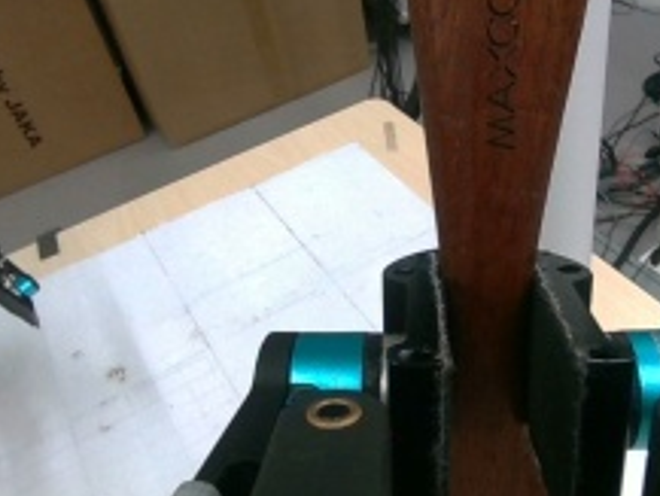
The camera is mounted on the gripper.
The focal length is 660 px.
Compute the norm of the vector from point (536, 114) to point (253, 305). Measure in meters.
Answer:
They're about 0.548 meters apart.
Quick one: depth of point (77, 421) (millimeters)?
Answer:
Depth: 557 millimeters.
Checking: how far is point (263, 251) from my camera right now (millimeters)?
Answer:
The camera is 669 millimeters from point (263, 251).
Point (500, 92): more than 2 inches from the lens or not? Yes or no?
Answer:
yes
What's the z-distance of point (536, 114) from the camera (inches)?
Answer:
Around 3.1 inches.
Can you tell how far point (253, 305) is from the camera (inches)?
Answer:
Its depth is about 24.2 inches.
